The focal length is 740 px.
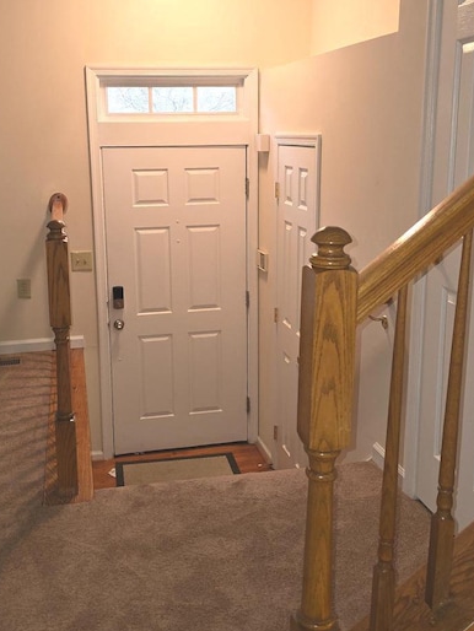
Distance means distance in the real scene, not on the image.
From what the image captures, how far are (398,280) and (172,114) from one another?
3.39 meters

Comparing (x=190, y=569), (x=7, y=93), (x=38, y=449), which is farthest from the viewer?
(x=7, y=93)

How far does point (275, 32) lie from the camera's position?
4440mm

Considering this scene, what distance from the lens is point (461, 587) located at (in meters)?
1.62

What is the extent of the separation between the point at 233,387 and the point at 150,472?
78 cm

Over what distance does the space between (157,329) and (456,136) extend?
2.60 meters

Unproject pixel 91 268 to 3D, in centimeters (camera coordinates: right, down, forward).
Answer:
(-89, -29, 444)

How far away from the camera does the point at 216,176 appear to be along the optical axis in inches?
180

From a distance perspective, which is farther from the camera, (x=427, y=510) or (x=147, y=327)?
(x=147, y=327)

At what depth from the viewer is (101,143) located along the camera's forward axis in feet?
14.1

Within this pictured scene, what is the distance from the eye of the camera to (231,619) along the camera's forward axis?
6.92ft

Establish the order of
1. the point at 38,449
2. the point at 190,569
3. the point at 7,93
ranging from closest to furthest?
the point at 190,569, the point at 38,449, the point at 7,93

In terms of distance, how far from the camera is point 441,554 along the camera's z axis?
1553 millimetres

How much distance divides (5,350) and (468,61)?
3.06 m

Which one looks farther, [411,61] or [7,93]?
[7,93]

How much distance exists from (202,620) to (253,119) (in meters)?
3.20

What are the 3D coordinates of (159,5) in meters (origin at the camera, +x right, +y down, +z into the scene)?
(-0.45, -1.81, 4.20)

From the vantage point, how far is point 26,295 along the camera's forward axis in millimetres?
4326

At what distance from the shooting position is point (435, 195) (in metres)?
2.63

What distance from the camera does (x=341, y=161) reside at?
3438 mm

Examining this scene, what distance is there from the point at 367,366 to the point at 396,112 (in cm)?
110

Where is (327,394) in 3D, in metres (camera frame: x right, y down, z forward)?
(0.16, 0.14, 1.31)

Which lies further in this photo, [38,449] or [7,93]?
[7,93]
